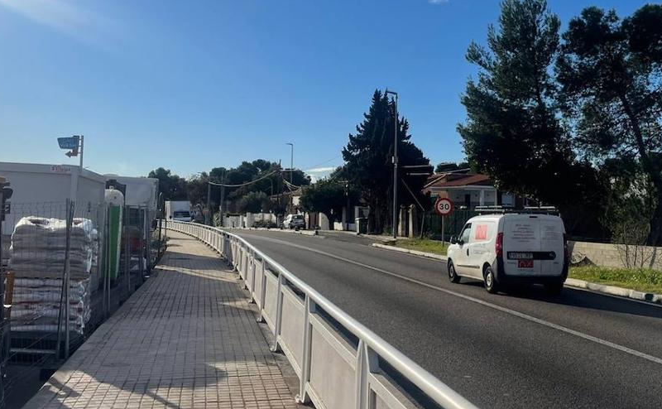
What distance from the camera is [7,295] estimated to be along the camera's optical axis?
28.6 ft

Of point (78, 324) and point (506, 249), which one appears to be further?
point (506, 249)

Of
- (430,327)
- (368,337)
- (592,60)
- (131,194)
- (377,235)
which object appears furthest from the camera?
(377,235)

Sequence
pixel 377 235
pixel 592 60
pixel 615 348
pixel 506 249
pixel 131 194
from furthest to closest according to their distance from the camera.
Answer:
pixel 377 235, pixel 592 60, pixel 131 194, pixel 506 249, pixel 615 348

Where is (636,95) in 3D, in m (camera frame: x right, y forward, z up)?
(13.77, 31.39, 4.90)

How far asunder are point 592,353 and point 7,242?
28.8 feet

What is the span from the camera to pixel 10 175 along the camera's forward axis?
1488 centimetres

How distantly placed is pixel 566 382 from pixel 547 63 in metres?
28.0

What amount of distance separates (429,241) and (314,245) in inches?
260

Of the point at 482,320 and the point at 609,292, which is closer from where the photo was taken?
the point at 482,320

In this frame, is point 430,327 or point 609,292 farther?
point 609,292

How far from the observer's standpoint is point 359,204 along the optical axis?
69.0 meters

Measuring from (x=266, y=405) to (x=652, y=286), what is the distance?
14829mm

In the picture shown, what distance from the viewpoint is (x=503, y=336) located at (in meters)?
10.5

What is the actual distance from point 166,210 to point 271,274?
185 feet

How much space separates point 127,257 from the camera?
1570 centimetres

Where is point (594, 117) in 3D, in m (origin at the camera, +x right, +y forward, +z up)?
(12.13, 32.16, 4.01)

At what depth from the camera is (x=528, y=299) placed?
51.5ft

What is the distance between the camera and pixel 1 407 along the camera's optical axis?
714cm

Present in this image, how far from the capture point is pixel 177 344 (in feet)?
31.5

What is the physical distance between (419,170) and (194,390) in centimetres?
5603

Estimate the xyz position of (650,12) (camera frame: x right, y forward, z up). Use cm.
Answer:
(1408, 3071, 849)

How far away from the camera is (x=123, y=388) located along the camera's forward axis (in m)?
7.20
